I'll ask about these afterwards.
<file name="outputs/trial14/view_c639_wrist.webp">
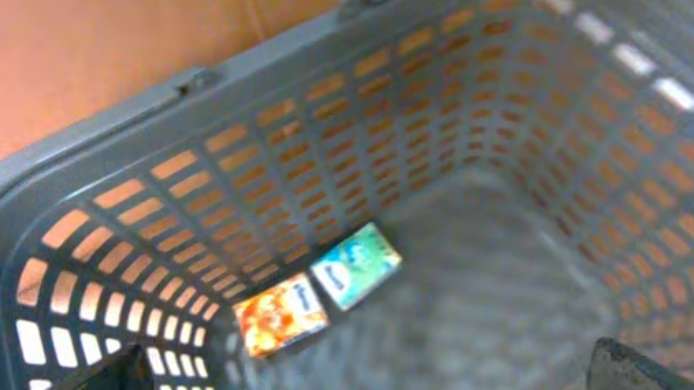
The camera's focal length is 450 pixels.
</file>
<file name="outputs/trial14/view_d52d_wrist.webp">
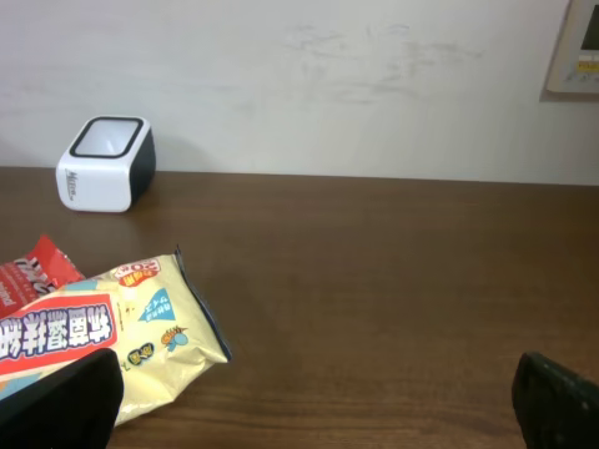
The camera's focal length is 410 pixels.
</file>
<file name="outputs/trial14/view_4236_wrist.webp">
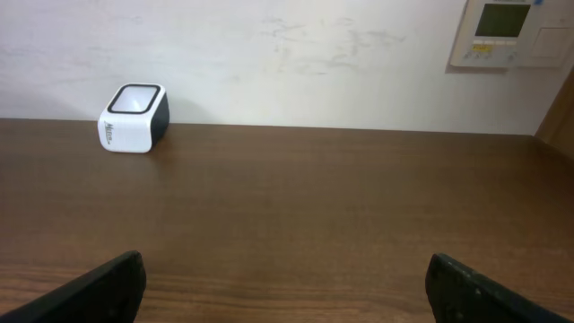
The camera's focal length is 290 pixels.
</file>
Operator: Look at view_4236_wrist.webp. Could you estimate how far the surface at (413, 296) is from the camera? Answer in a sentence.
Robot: The camera sees the surface at (413, 296) at a depth of 27.7 centimeters.
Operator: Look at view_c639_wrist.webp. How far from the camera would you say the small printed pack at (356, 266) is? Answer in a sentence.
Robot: The camera is separated from the small printed pack at (356, 266) by 42.3 centimeters.
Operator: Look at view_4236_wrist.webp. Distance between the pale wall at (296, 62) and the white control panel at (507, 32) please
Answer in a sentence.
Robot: The distance of the pale wall at (296, 62) from the white control panel at (507, 32) is about 39.9 centimeters.
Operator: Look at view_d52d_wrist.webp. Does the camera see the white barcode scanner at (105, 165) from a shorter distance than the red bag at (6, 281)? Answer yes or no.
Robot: No.
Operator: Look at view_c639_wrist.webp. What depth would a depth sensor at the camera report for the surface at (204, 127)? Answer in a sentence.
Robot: The distance between the lens and the surface at (204, 127) is 27.4 centimeters.
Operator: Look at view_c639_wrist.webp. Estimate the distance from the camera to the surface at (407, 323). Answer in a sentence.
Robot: The range from the camera to the surface at (407, 323) is 42.2 centimeters.
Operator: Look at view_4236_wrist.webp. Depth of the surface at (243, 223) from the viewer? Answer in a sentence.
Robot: The estimated depth of the surface at (243, 223) from the camera is 35.8 centimeters.
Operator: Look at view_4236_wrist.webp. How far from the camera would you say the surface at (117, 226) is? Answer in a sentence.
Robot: The surface at (117, 226) sits 34.4 centimeters from the camera.
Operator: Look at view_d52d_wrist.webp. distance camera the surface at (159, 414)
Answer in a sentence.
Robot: The distance from the camera to the surface at (159, 414) is 27.0 centimeters.
